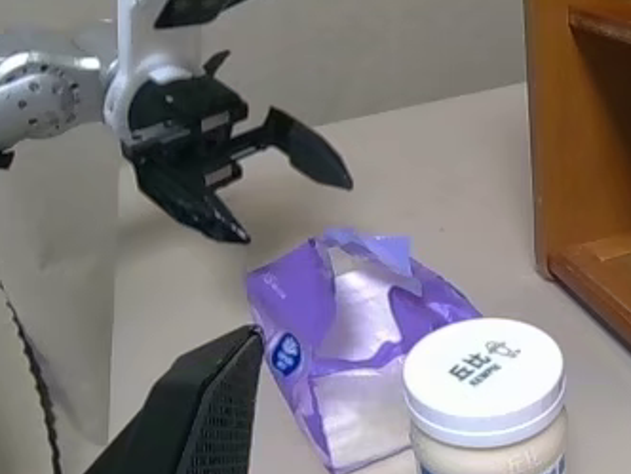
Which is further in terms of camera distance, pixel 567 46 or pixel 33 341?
pixel 33 341

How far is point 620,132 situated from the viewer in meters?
0.388

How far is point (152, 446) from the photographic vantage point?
79 millimetres

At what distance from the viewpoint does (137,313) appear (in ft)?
1.557

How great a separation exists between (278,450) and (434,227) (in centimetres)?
22.4

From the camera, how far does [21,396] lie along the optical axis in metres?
1.097

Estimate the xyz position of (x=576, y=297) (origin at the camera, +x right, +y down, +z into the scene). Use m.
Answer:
(0.149, 0.034, 0.412)

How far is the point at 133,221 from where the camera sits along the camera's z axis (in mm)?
617

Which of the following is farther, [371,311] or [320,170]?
[320,170]

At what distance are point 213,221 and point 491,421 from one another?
208mm

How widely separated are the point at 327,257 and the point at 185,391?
252mm

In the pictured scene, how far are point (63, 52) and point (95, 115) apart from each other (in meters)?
0.038

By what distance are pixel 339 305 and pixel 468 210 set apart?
0.244 meters

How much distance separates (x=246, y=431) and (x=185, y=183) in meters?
0.306

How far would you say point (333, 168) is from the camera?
0.419m

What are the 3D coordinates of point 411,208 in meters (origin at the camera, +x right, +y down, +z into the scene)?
(0.072, -0.021, 0.558)

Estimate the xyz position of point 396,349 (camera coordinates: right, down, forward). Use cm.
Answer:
(3.3, 4.6, 30.8)

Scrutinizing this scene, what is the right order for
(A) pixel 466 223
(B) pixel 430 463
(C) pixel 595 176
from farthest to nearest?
(A) pixel 466 223
(C) pixel 595 176
(B) pixel 430 463

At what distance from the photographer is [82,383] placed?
1.118m

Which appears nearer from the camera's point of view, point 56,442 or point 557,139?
point 557,139

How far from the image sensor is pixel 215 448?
87mm

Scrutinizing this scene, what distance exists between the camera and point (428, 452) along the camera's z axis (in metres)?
0.232

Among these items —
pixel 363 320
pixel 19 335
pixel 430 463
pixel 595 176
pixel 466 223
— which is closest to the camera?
pixel 430 463
